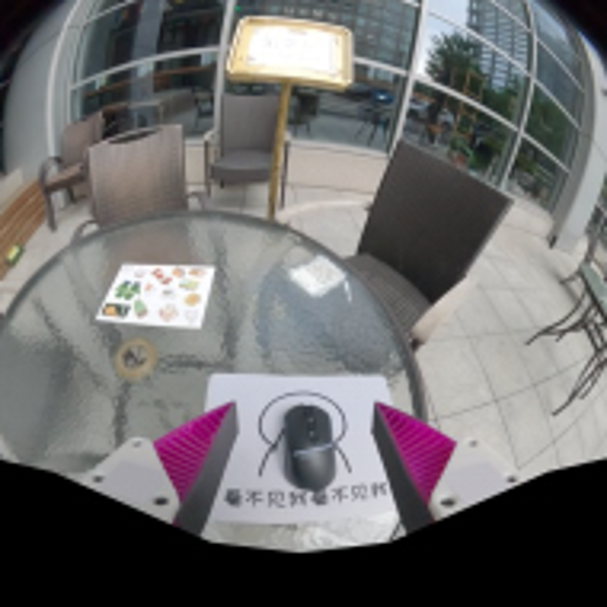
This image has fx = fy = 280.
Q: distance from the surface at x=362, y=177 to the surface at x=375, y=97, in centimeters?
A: Just about 91.6 centimeters.
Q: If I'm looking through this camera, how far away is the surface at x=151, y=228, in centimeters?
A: Depth: 61.2 centimeters.
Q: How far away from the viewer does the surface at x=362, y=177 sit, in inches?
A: Maybe 103.6 inches.
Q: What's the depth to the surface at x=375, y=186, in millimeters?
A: Roughly 2720 millimeters.
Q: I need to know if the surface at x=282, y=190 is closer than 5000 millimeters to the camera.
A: yes
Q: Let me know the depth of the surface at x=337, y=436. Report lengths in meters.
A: I'd say 0.341 meters.
